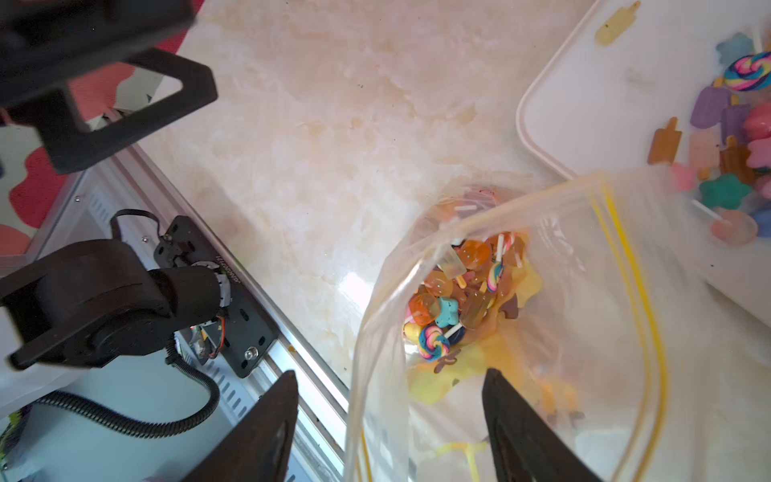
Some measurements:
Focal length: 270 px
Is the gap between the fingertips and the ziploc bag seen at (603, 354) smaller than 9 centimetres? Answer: no
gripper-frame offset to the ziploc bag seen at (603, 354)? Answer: right 17.5 centimetres; down 9.3 centimetres; forward 9.4 centimetres
